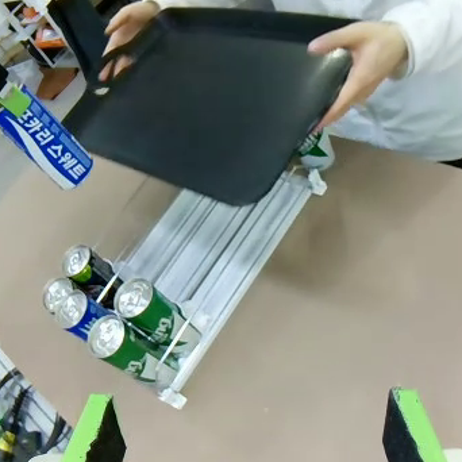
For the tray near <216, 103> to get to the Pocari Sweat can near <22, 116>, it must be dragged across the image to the left.
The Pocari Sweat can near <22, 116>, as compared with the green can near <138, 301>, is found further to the left in the image.
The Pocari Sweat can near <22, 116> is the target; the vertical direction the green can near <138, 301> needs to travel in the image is up.
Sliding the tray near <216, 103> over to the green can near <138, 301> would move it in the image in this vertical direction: down.
